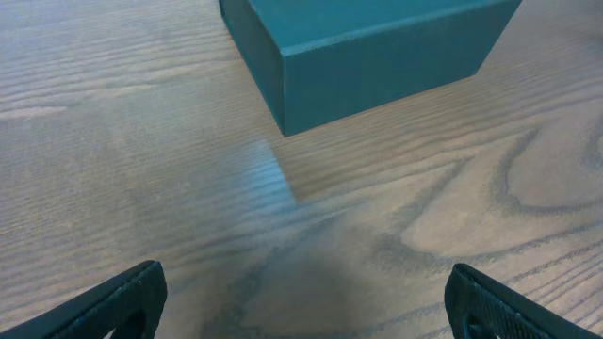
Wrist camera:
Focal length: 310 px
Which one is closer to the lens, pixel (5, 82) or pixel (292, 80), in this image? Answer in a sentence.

Pretty sure it's pixel (292, 80).

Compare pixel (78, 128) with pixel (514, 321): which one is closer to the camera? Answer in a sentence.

Pixel (514, 321) is the nearer one.

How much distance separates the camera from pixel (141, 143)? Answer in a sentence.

That's 9.5 inches.

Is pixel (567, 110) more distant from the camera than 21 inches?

No.

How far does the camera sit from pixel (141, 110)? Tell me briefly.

About 10.3 inches from the camera.

